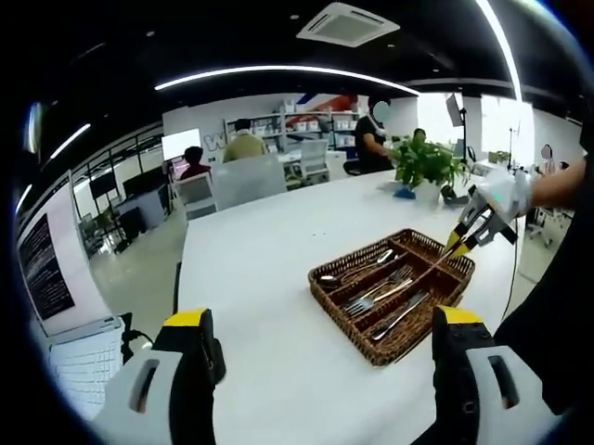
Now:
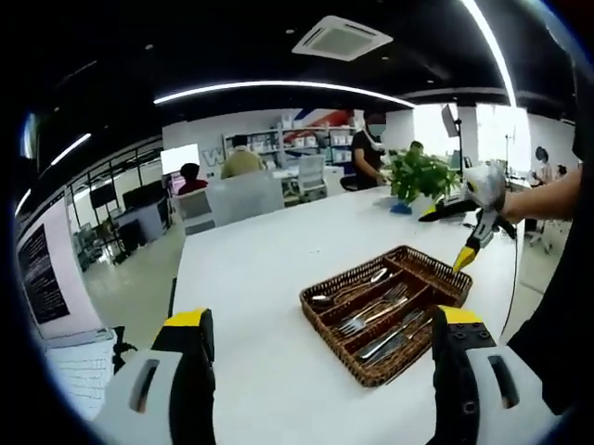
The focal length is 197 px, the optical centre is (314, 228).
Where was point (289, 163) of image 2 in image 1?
[290, 147]
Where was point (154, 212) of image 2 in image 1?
[155, 199]
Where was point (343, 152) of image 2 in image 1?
[346, 137]
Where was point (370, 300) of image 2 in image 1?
[377, 281]
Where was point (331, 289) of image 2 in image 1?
[338, 270]
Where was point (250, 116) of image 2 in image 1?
[251, 101]
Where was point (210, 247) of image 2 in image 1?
[214, 229]
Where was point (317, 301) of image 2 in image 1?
[326, 281]
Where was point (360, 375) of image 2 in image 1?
[370, 354]
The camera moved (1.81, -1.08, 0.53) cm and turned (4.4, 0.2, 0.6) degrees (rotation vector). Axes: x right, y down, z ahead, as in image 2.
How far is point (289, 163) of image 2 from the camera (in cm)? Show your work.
In image 1: (290, 147)
Lens distortion: small
With the camera's turn undone = (290, 147) rotated by (-4.4, -0.2, -0.6) degrees = (289, 164)
Parallax in y = 164 - 163 = 1 px, too small to triangulate
Depth ~ 504.2 cm
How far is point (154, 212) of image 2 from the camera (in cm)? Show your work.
In image 1: (155, 199)
Lens distortion: too large to triangulate
Depth ~ 299.2 cm
